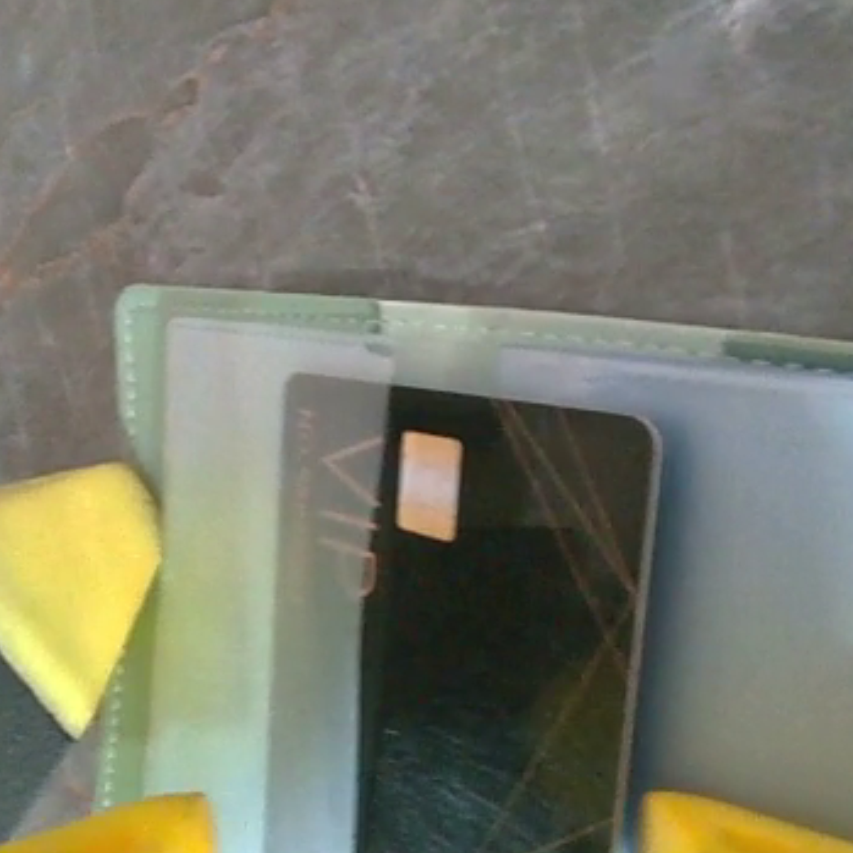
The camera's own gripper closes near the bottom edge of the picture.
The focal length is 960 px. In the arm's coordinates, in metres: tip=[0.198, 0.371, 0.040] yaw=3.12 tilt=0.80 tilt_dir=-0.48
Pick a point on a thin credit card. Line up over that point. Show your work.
Thin credit card: pixel (485, 524)
Where the gripper would land: (502, 802)
Offset right in the picture ≈ -0.004 m
Offset up in the picture ≈ 0.029 m
Picture right, in the arm's axes = (cos(yaw), sin(yaw)) = (cos(3.12), sin(3.12)) = (-1.000, 0.022)
Picture up, in the arm's axes = (-sin(yaw), cos(yaw)) = (-0.022, -1.000)
Move = offset right * picture right + offset up * picture up = -0.004 * (-1.000, 0.022) + 0.029 * (-0.022, -1.000) = (0.003, -0.029) m
Goal = tip + move = (0.198, 0.371) + (0.003, -0.029) = (0.201, 0.342) m
Length of the move = sqrt(0.003^2 + (-0.029)^2) = 0.029 m
Lined up already (within 0.02 m)? 0.029 >= 0.02, so no
